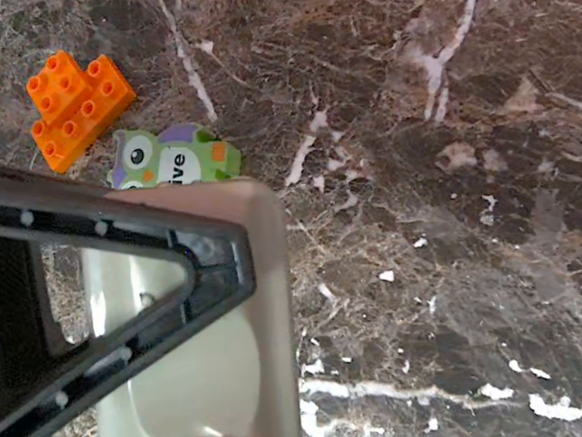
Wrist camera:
To centre the orange block near <83, 103> in view, should the wrist camera pan right or left? Answer in JSON.
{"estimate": "left"}
If motion from the orange block near <83, 103>'s position to the green owl-faced block near <186, 155>'s position continued one more equal step, would it end up to the left or right of the green owl-faced block near <186, 155>? Answer in JSON.
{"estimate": "right"}
With the camera turning rightward, would whatever is at the centre of the current view leave the shot later or earlier than the green owl-faced block near <186, 155>? Answer in JSON.
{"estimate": "later"}
